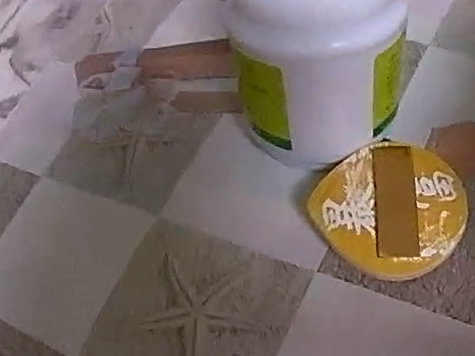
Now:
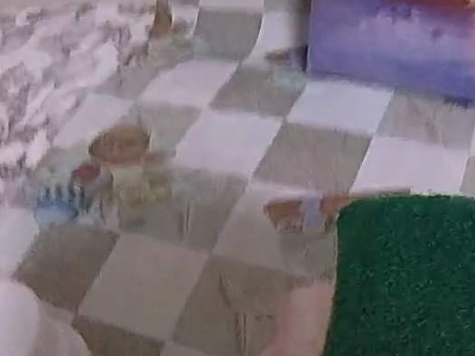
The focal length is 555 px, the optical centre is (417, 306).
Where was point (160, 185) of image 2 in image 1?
out of view
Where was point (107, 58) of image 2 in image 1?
out of view
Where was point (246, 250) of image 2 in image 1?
out of view
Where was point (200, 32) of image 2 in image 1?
out of view
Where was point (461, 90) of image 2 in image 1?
out of view
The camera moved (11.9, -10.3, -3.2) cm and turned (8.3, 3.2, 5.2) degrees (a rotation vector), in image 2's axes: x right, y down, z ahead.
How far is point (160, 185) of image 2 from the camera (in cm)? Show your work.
Same point in image 1: out of view, so can't triangulate
Depth by eye ≈ 33.9 cm
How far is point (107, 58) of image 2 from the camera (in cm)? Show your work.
Same point in image 1: out of view, so can't triangulate
Depth by eye ≈ 41.7 cm
